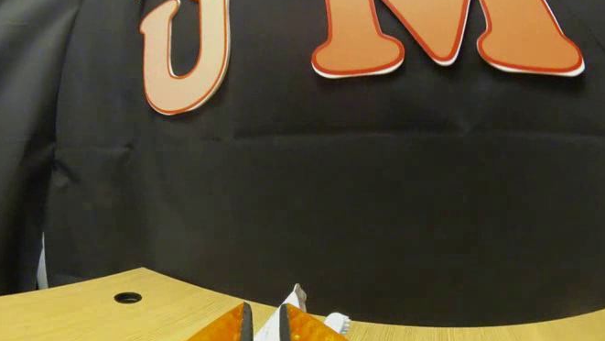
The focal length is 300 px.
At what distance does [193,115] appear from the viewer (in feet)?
1.554

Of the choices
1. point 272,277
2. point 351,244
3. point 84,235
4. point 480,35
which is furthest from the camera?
point 84,235

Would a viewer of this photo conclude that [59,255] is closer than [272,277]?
No

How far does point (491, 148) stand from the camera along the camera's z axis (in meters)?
0.289

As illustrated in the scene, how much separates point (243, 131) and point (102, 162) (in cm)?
40.9

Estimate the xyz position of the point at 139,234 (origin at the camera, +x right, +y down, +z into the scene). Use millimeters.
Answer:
(-365, 163, 576)

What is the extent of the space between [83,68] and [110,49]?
0.104 m

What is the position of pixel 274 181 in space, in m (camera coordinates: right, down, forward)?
(-0.040, 0.017, 0.418)

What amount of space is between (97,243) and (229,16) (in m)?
0.658

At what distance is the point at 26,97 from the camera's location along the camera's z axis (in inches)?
19.96

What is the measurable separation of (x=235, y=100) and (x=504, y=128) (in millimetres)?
377

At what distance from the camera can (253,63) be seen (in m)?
0.411

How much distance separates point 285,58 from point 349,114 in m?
0.131

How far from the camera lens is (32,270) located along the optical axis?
545mm

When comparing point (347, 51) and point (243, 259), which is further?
point (243, 259)

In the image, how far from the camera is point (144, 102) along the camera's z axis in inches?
21.13

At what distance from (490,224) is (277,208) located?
0.293 m

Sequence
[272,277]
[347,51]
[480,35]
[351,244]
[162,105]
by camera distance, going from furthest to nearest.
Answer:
[162,105] → [272,277] → [351,244] → [347,51] → [480,35]

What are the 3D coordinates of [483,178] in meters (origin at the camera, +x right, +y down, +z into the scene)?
(0.215, 0.008, 0.298)

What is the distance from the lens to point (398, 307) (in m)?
0.362

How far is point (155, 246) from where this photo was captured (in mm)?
554

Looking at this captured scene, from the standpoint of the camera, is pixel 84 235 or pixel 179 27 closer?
pixel 179 27

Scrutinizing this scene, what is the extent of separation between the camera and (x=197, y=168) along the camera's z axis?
48.1 centimetres
